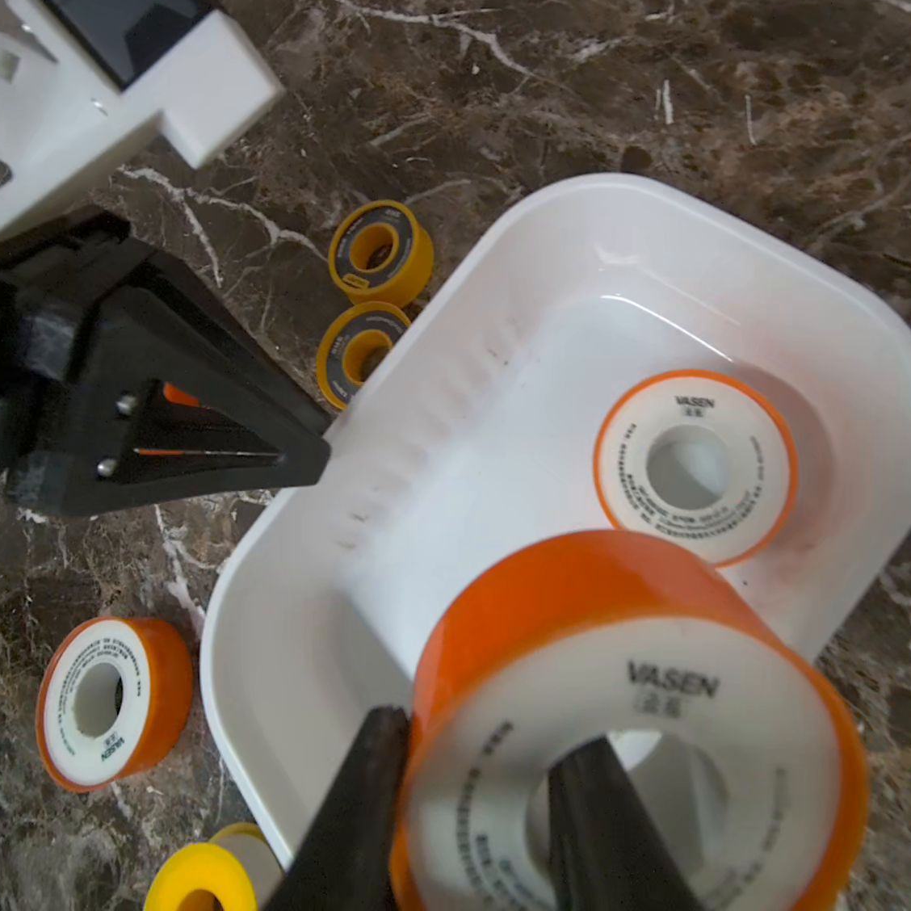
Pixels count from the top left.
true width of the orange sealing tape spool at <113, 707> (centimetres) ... 7.7
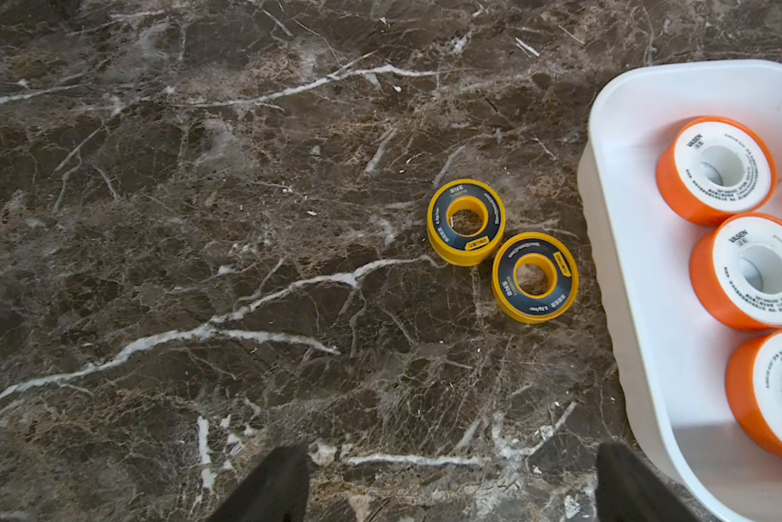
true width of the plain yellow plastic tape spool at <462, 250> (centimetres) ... 5.4
